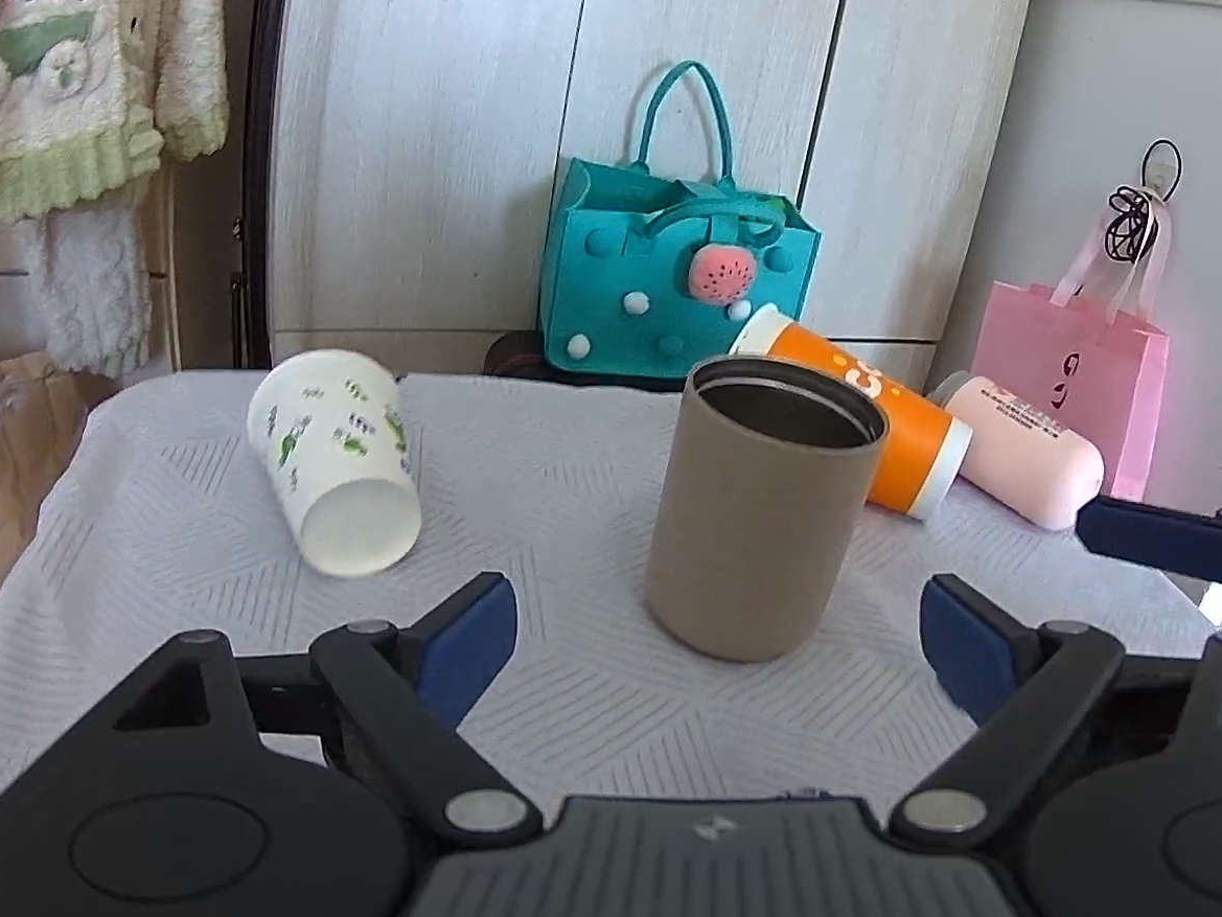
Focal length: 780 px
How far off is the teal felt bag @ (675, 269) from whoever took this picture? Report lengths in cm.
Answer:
About 80.9cm.
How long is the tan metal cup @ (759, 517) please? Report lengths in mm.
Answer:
About 115mm.
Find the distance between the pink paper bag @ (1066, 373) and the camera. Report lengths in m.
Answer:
About 0.947m.
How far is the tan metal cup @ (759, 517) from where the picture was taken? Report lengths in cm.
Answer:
About 25.7cm.
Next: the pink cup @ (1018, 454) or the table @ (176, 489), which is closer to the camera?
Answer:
The table.
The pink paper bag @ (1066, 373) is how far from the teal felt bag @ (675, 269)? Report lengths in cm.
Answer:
About 53.2cm.
